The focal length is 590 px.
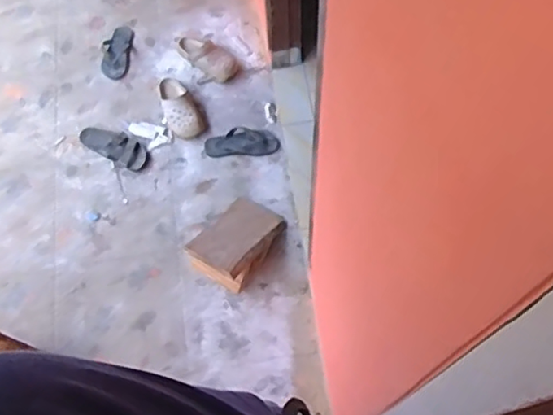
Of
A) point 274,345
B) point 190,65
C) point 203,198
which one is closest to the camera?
point 274,345

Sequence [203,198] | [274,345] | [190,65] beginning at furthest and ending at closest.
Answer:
1. [190,65]
2. [203,198]
3. [274,345]

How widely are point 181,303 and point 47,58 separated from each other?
3.338ft

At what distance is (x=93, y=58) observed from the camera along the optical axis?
2.087 metres

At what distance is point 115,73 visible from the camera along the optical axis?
205.1cm

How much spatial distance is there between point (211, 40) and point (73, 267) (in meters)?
0.919

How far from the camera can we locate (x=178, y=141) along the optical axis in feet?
6.366

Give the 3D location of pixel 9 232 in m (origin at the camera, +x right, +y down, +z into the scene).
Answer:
(-0.834, 0.077, 1.835)

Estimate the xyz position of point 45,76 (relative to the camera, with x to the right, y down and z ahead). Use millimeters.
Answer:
(-800, -453, 2040)

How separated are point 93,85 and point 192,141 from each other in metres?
0.417

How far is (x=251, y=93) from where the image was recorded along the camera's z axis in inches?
78.93

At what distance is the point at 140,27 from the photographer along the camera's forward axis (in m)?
2.143

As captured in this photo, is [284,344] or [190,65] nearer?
[284,344]

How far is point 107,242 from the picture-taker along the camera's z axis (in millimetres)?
1795

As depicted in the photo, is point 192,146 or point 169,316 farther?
point 192,146

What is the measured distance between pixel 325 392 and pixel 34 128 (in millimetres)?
1278

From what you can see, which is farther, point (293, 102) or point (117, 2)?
point (117, 2)

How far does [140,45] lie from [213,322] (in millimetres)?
1040

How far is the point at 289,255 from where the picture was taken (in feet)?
5.849

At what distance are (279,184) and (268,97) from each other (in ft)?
1.088

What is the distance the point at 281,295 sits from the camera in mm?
1739

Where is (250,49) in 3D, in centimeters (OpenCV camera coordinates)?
(-9.1, -56.0, 208.2)

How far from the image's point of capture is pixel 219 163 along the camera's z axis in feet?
6.282
